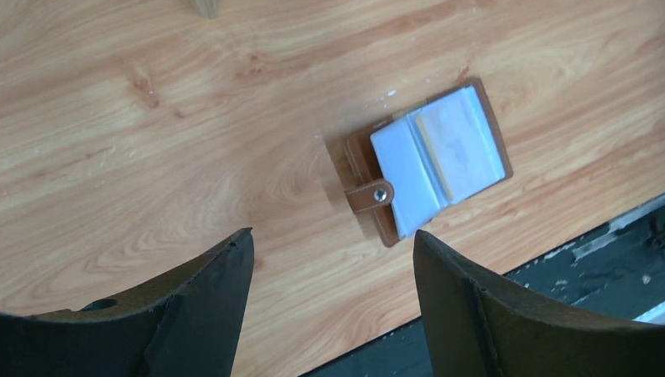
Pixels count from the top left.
What's the distance between the spot at pixel (x=392, y=136) and the card holder at (x=431, y=161)? No need to be exact.
5 cm
Between the spot at pixel (x=242, y=123) and the spot at pixel (x=542, y=219), how far is it? No need to be exact.
31 cm
I'd like the distance from the camera to the card holder at (x=431, y=161). No need to be exact.
33 cm
Now determine: the spot at pixel (x=542, y=219) or the spot at pixel (x=392, y=136), which is farther from the camera?
The spot at pixel (x=542, y=219)
How far off is the spot at pixel (x=331, y=196) from whoever took this picture? No need to be exact.
33 cm
Between the spot at pixel (x=10, y=70) and the spot at pixel (x=67, y=17), what's the distance? No need to be exact.
6 cm
Checking: how far is the spot at pixel (x=242, y=123) from my camera right now? No need to be exact.
31 cm
